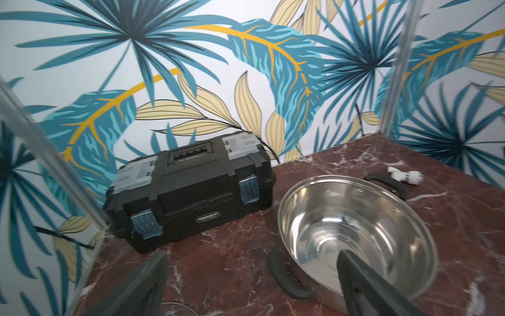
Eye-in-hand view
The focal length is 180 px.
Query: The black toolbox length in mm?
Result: 383 mm
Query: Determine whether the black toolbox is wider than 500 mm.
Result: No
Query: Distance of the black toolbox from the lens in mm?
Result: 395 mm
